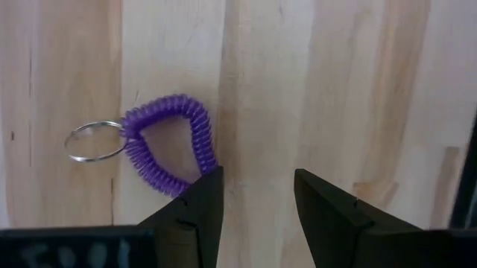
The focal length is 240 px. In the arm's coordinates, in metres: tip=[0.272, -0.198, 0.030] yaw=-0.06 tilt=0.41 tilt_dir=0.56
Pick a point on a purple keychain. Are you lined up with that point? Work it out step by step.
Purple keychain: pixel (176, 105)
Spot straight below the gripper: (243, 165)
Offset right in the image ≈ -0.035 m
Offset up in the image ≈ 0.033 m
Image right, in the arm's axes = (cos(yaw), sin(yaw)) = (cos(-0.06), sin(-0.06)) = (0.998, -0.060)
Image up, in the arm's axes = (-sin(yaw), cos(yaw)) = (0.060, 0.998)
Move = offset right × image right + offset up × image up = -0.035 × (0.998, -0.060) + 0.033 × (0.060, 0.998) = (-0.033, 0.035) m
New position = tip + move = (0.272, -0.198) + (-0.033, 0.035) = (0.239, -0.163) m
Distance to move = √((-0.033)² + 0.035²) = 0.048 m
Lined up (within 0.02 m)? 0.048 ≥ 0.02, so no
